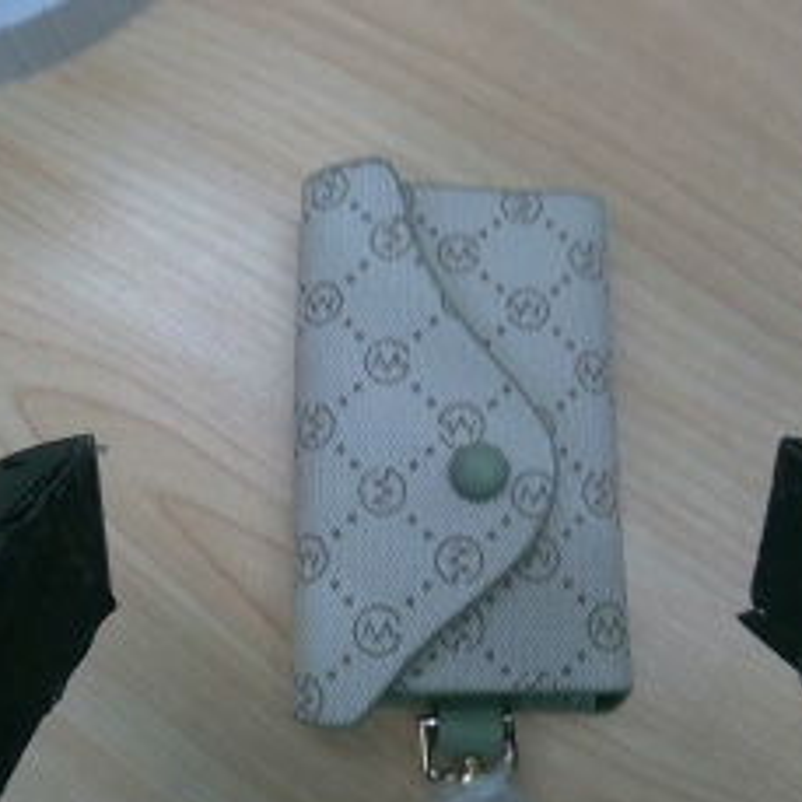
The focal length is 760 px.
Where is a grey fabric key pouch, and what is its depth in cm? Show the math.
Position in the image: (460, 534)
Endpoints: (462, 190), (462, 698)
Size in pixels = 698 - 190 = 508 px
Real size ≈ 10.1 cm
Depth = focal length · real size / size in pixels = 760 · 10.1 / 508 = 15.1 cm
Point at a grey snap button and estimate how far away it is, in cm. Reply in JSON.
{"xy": [481, 464], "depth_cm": 13.9}
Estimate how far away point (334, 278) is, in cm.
14.8
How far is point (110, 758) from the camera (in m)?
0.149
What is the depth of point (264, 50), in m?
0.183
